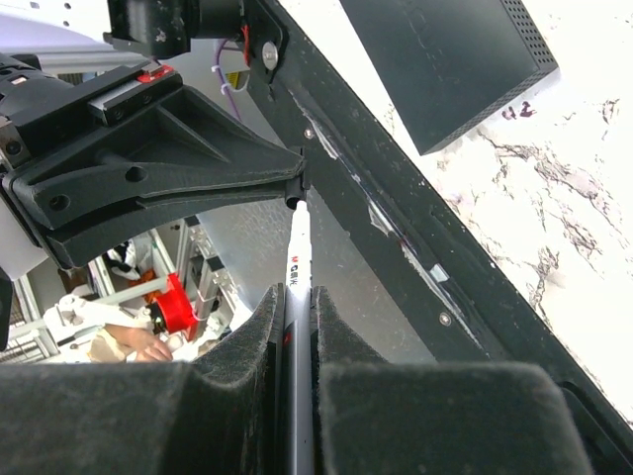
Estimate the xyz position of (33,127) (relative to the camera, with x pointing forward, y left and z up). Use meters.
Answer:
(0.160, 0.119, 0.047)

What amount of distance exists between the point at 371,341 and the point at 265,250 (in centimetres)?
23.7

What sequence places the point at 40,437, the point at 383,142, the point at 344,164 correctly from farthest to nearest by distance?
the point at 344,164 > the point at 383,142 > the point at 40,437

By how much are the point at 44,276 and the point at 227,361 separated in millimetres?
2503

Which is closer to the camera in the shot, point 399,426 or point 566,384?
point 399,426

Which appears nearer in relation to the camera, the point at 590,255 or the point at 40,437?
the point at 40,437

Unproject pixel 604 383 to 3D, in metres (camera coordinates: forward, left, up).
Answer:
(0.259, -0.193, -0.097)

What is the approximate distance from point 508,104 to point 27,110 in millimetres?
269

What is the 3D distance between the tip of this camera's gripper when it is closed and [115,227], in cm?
10.4

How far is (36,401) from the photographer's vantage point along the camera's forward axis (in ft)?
0.106

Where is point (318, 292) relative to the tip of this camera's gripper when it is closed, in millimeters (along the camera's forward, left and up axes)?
(-16, -6, 2)

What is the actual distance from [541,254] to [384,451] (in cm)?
28.2

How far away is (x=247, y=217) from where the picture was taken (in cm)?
63.0

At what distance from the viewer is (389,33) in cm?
28.2

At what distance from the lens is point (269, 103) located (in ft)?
1.565

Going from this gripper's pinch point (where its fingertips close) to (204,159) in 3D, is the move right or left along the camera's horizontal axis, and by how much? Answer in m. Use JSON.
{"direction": "left", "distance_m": 0.052}

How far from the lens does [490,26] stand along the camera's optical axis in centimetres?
22.5

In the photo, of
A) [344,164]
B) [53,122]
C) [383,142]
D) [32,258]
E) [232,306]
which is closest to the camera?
[53,122]

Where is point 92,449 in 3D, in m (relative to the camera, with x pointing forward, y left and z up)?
(0.030, 0.018, -0.016)

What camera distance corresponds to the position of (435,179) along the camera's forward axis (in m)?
0.320

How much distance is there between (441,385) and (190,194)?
18.2 cm

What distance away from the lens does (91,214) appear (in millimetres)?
180

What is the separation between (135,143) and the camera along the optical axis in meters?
0.192

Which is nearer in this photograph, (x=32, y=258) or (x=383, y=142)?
(x=32, y=258)

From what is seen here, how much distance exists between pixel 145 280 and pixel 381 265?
2.030 m

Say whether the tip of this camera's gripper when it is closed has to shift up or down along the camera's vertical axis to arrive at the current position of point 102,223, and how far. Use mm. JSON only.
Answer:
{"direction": "up", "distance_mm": 28}

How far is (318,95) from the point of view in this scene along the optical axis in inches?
15.90
